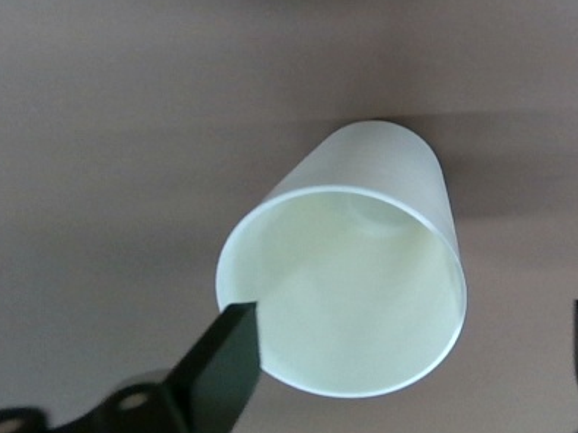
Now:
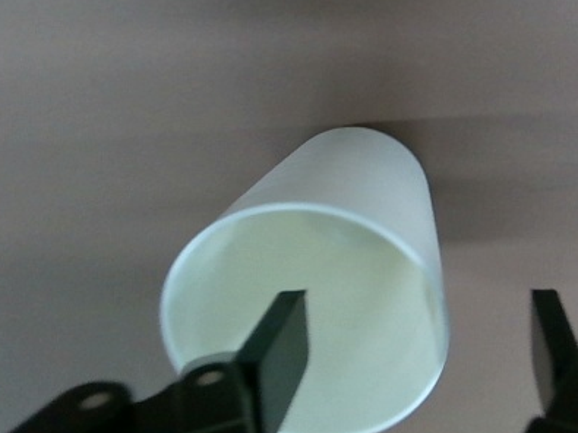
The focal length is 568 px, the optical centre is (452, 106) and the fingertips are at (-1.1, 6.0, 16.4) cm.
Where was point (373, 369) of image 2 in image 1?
[398, 334]
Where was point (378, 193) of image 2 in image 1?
[402, 180]
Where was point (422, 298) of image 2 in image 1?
[444, 271]
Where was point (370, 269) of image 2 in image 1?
[393, 248]
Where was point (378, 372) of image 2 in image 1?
[402, 336]
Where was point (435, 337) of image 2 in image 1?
[455, 303]
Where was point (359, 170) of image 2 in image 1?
[383, 159]
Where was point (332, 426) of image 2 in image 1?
[360, 384]
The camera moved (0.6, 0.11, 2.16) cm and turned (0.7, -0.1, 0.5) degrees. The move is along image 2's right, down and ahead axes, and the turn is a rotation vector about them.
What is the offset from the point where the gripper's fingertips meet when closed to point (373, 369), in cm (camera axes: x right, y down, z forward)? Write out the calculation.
Same point in image 1: (398, 334)
Lens distortion: small
With the camera's turn undone = (398, 334) rotated by (-0.7, 0.1, -0.5) degrees = (401, 343)
Parallax in x = 401 - 373 = 28 px
Pixels from centre = 401 - 452 = -51 px
Depth = (focal length · move right - pixels from centre · move ahead) / parallax = (568 · 0.6 - (-51) · 2.16) / 28 = (340.8 - (-110.16)) / 28 = 450.96 / 28 = 16.1 cm
Right of the camera = (x - centre x) · depth / focal length = (373 - 452) · 16.1 / 568 = -2.2 cm
Down from the camera = (y - centre y) · depth / focal length = (369 - 106) · 16.1 / 568 = 7.5 cm
From the fingertips = (right, down, depth) - fingertips = (-2.2, 7.5, 16.1) - (-1.1, 6.0, 16.4) = (-1.1, 1.5, -0.3) cm
Between the fingers? maybe
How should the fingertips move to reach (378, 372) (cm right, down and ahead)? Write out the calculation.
Same point in image 1: (402, 336)
Lens distortion: small
With the camera's turn undone = (402, 336) rotated by (-0.7, 0.1, -0.5) degrees = (405, 345)
Parallax in x = 405 - 378 = 27 px
Pixels from centre = 405 - 452 = -47 px
Depth = (focal length · move right - pixels from centre · move ahead) / parallax = (568 · 0.6 - (-47) · 2.16) / 27 = (340.8 - (-101.52)) / 27 = 442.32 / 27 = 16.4 cm
Right of the camera = (x - centre x) · depth / focal length = (378 - 452) · 16.4 / 568 = -2.1 cm
Down from the camera = (y - centre y) · depth / focal length = (372 - 106) · 16.4 / 568 = 7.7 cm
From the fingertips = (right, down, depth) - fingertips = (-2.1, 7.7, 16.4) - (-1.1, 6.0, 16.4) = (-1.0, 1.7, 0.0) cm
Between the fingers? maybe
